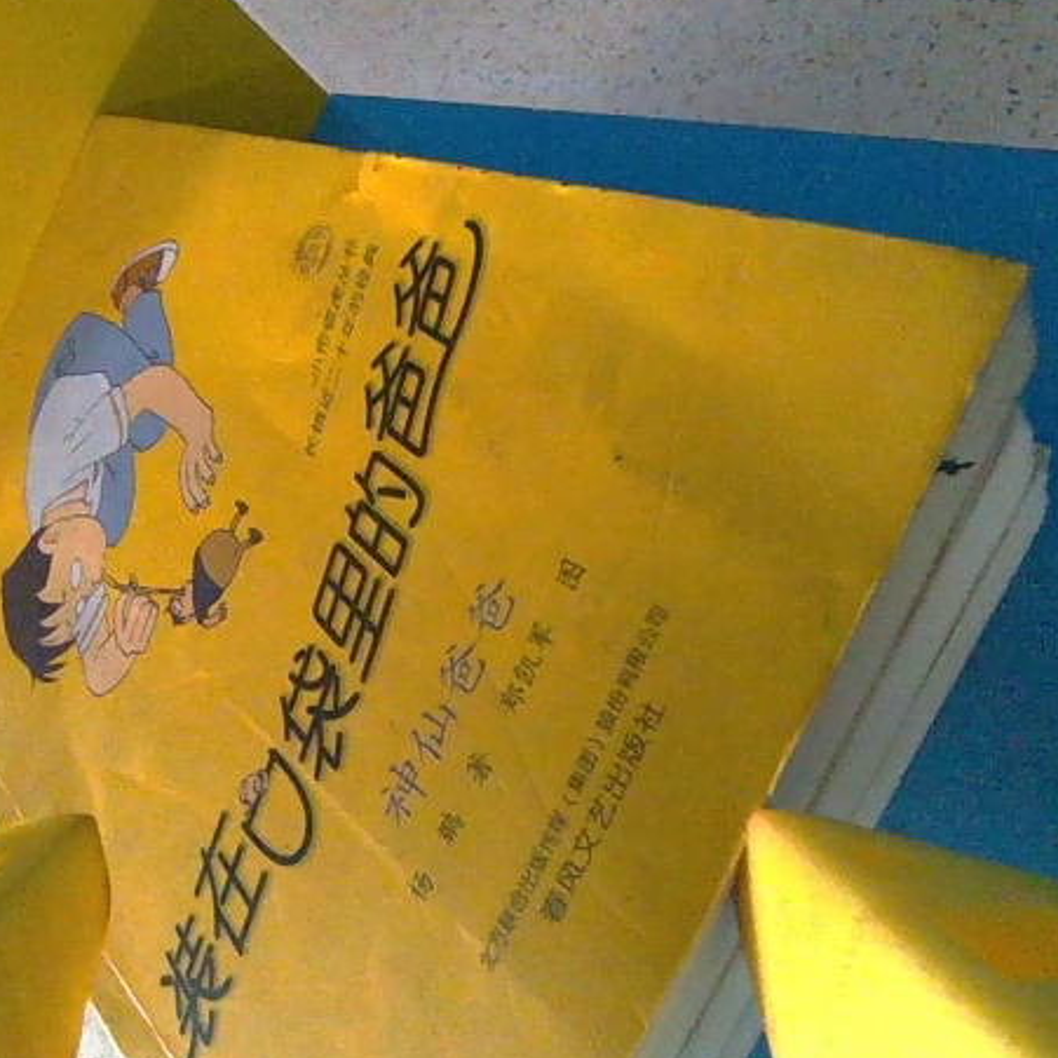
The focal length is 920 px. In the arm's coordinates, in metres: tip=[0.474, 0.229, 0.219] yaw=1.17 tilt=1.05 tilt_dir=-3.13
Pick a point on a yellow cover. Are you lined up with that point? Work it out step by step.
Yellow cover: pixel (580, 456)
Spot straight below the gripper: (503, 872)
Error right in the picture ~ 0.018 m
Error up in the picture ~ 0.045 m
Picture right, in the arm's axes = (cos(yaw), sin(yaw)) = (cos(1.17), sin(1.17)) = (0.390, 0.921)
Picture up, in the arm's axes = (-sin(yaw), cos(yaw)) = (-0.921, 0.390)
Move = error right * picture right + error up * picture up = 0.018 * (0.390, 0.921) + 0.045 * (-0.921, 0.390) = (-0.034, 0.034) m
Target = tip + move = (0.474, 0.229) + (-0.034, 0.034) = (0.440, 0.263) m
Length of the move = sqrt((-0.034)**2 + 0.034**2) = 0.048 m
Lined up (within 0.02 m)? 0.048 >= 0.02, so no
